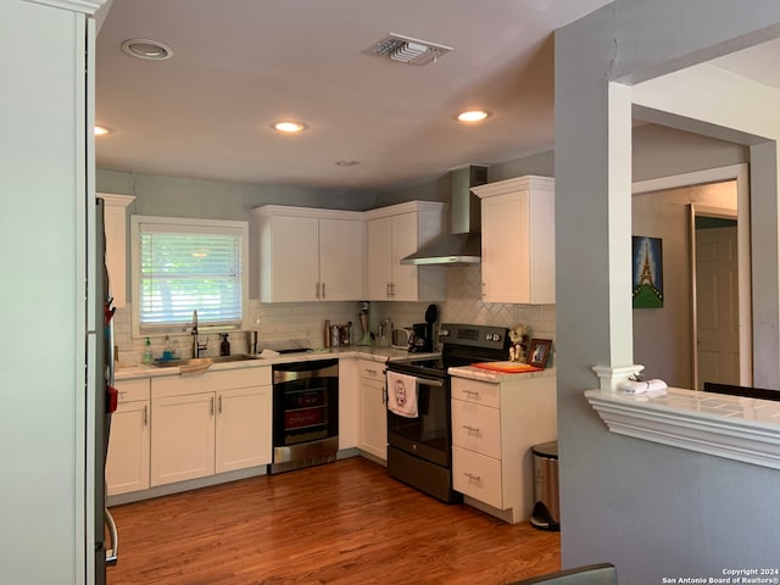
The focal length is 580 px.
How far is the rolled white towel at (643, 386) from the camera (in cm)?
184.3
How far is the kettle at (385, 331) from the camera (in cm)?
556.6
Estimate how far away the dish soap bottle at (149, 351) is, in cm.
457.8
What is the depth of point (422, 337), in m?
4.996
